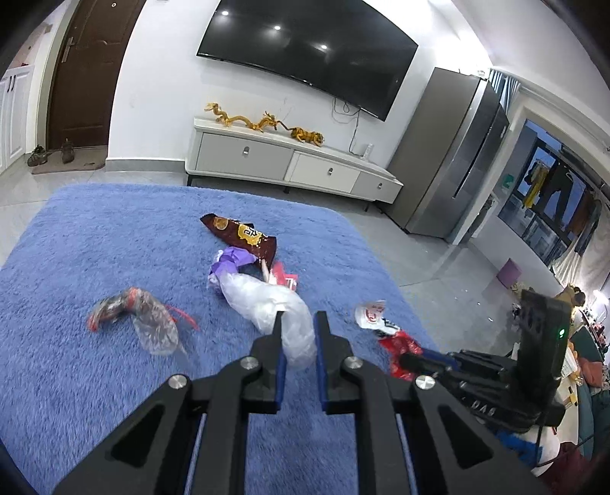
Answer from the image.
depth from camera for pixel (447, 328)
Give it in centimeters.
About 116.2 centimeters.
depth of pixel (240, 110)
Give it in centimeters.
About 130.6 centimeters.
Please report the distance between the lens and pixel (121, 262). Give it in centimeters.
About 20.4 centimeters.
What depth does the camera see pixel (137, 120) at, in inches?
About 40.2 inches.
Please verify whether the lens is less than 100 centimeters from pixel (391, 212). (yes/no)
No.
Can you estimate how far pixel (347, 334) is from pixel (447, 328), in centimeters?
About 127.2 centimeters.
